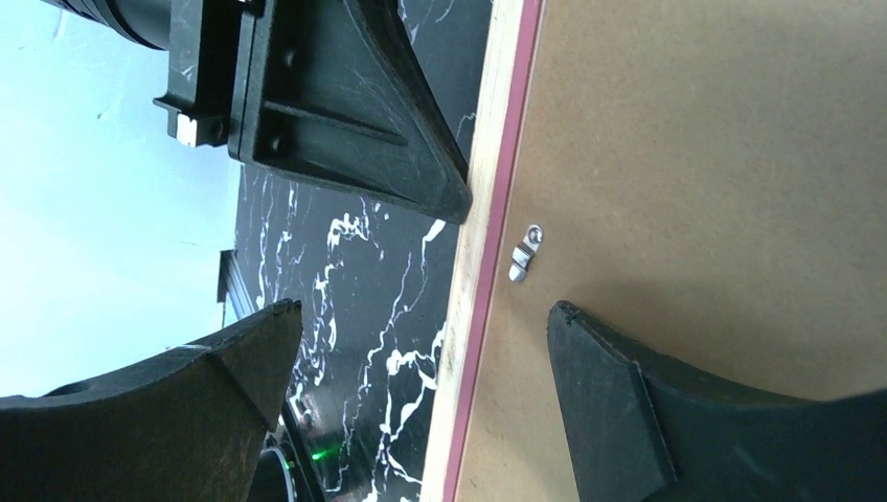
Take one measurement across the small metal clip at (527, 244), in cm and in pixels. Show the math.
Real size ≈ 2.3 cm
Edge pixels: (511, 280), (537, 225)
Size in pixels = √((537 - 511)² + (280 - 225)²) = 61 px
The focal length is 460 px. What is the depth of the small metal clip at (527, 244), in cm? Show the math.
Depth = focal length × real size / size in pixels = 460 × 2.3 / 61 = 17.3 cm
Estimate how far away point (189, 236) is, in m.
0.55
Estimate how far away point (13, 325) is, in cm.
50.0
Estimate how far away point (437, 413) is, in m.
0.20
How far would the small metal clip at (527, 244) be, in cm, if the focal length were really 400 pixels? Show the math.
Depth = focal length × real size / size in pixels = 400 × 2.3 / 61 = 15.1 cm
